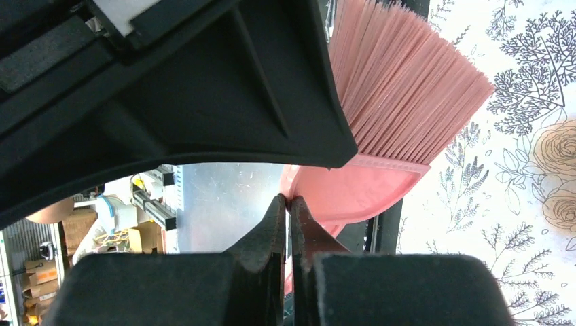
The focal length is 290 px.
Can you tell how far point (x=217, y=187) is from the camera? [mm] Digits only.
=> 537
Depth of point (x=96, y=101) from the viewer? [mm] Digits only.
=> 60
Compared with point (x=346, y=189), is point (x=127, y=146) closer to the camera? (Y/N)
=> Y.
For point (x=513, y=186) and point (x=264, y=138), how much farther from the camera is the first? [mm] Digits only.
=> 114
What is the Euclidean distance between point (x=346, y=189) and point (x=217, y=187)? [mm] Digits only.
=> 414
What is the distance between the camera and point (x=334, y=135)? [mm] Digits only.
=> 118
